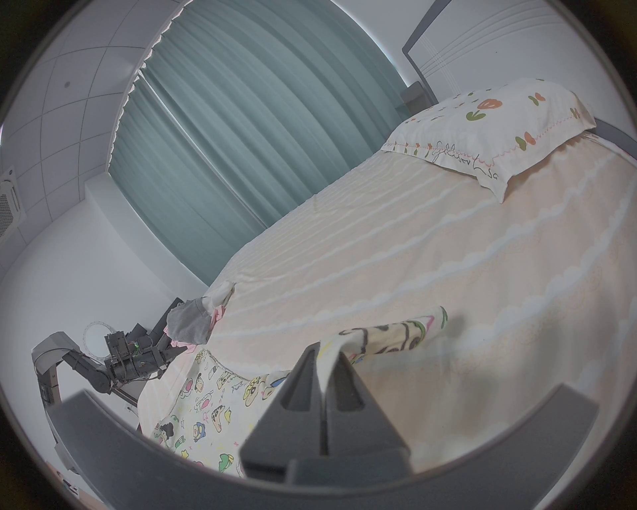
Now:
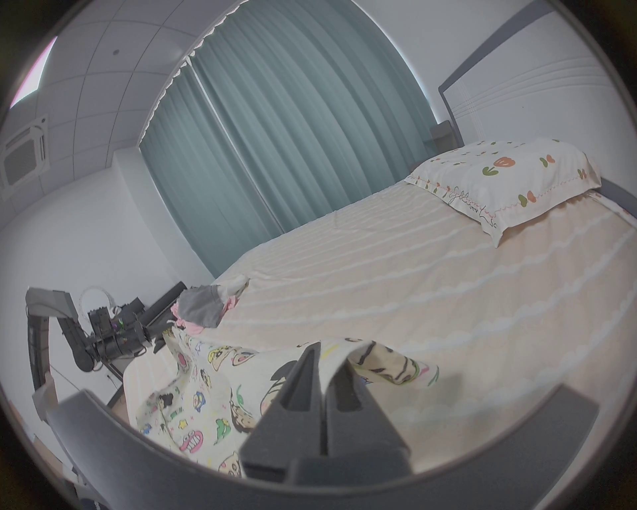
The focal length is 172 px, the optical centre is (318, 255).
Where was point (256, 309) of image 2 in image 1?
[240, 318]
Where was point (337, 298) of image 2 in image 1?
[318, 295]
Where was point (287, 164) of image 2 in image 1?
[257, 156]
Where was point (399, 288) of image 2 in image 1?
[389, 271]
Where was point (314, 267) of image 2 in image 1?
[294, 259]
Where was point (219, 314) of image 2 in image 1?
[208, 328]
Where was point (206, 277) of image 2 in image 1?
[201, 287]
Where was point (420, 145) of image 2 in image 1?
[392, 112]
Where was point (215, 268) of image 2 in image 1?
[207, 277]
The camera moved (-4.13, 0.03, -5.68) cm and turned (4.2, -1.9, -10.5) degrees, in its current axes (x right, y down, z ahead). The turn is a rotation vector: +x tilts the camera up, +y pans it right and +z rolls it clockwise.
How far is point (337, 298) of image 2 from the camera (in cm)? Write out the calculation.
In image 1: (318, 295)
Lens distortion: small
Without the rotation = (318, 295) rotated by (-4.2, 1.9, 10.5) degrees = (315, 308)
Parallax in x = 315 - 337 = -22 px
Pixels from centre = 315 - 318 = -3 px
Depth = (focal length * move right - pixels from centre * move ahead) / parallax = (172 * (-4.13) - (-3) * (-5.68)) / (-22) = (-710.36 - 17.04) / (-22) = -727.4 / (-22) = 33.1 cm
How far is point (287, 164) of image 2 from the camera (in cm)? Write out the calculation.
In image 1: (257, 156)
Lens distortion: too large to triangulate
Depth ≈ 139.4 cm
